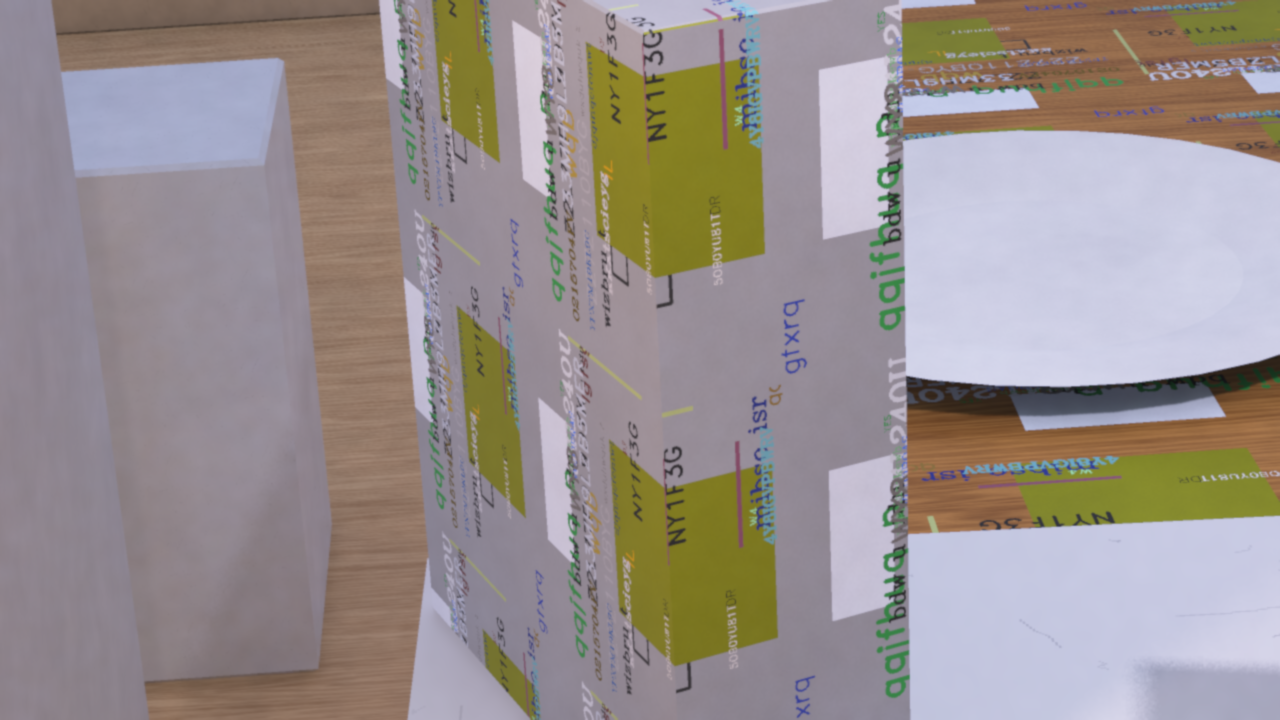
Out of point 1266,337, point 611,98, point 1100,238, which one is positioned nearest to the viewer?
point 611,98

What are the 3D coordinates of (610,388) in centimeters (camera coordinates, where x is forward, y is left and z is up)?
(68.1, 0.7, -0.7)

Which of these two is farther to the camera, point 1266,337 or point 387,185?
point 387,185

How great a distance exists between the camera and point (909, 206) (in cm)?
114.3

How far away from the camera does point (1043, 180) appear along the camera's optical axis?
1157 mm

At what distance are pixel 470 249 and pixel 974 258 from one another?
381mm

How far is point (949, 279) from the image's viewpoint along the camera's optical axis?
1.074 meters

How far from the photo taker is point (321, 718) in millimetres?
2015

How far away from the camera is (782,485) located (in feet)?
2.219

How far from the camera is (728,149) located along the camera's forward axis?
638 mm

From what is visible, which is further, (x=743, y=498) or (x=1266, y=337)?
(x=1266, y=337)

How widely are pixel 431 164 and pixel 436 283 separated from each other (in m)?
0.037

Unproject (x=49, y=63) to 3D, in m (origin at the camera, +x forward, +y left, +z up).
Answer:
(1.704, 0.357, 0.179)

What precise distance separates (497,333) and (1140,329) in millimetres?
350

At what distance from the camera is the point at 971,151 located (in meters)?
1.180

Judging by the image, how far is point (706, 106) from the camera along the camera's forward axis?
63.1cm

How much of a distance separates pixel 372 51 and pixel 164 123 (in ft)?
4.998
